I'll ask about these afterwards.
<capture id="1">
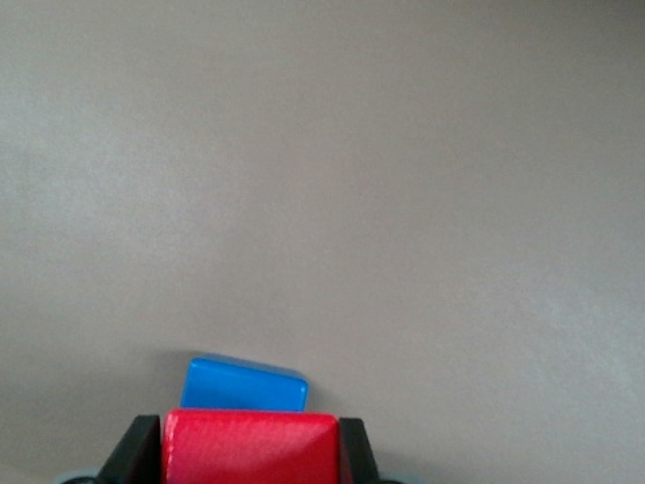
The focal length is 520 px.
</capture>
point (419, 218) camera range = 28 cm
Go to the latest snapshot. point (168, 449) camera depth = 14 cm
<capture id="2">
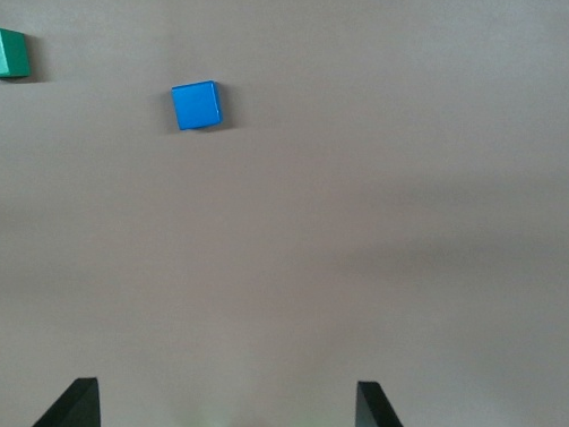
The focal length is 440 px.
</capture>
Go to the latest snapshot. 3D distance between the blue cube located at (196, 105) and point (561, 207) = 52 cm
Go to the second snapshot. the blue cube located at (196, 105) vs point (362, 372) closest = the blue cube located at (196, 105)
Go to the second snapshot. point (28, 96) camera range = 54 cm
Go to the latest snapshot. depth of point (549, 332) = 69 cm
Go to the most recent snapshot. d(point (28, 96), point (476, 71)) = 57 cm
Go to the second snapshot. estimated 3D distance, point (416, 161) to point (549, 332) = 36 cm
